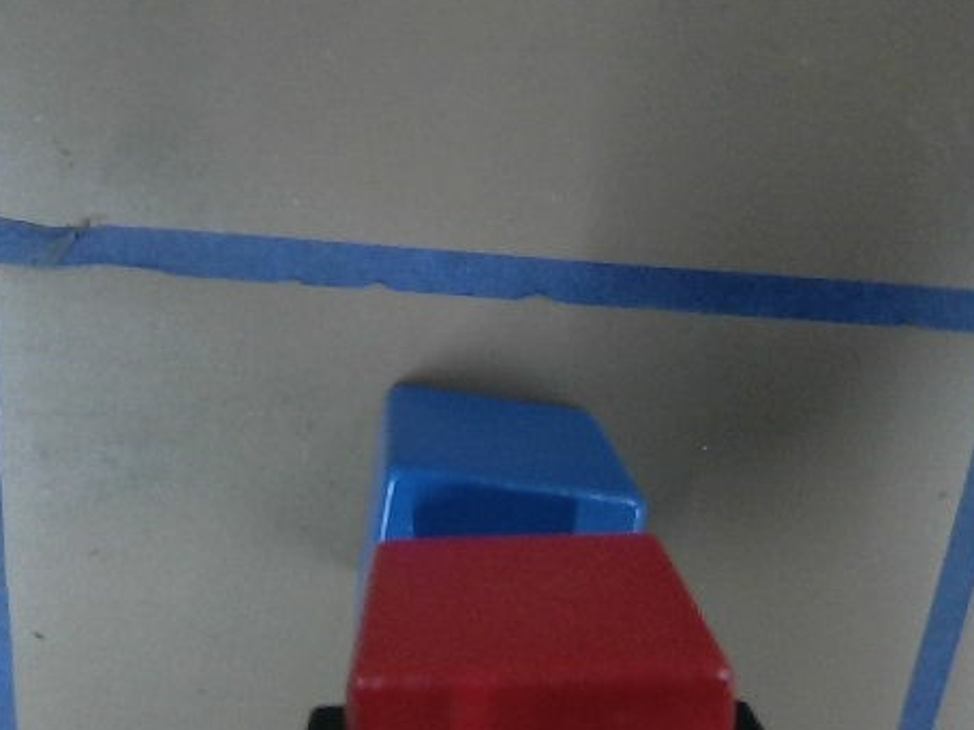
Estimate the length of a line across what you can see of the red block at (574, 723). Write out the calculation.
True size ≈ 4.8 cm
Edge pixels: (349, 723), (733, 723)
Size in the image = 733 − 349 = 384 px
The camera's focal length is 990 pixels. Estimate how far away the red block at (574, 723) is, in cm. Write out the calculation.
Depth = focal length × true size ÷ size in the image = 990 × 4.8 ÷ 384 = 12.4 cm
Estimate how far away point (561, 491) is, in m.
0.184
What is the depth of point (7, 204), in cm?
20.7
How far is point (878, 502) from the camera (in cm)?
24.3
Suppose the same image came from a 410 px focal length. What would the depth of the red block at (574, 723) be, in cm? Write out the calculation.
Depth = focal length × true size ÷ size in the image = 410 × 4.8 ÷ 384 = 5.1 cm
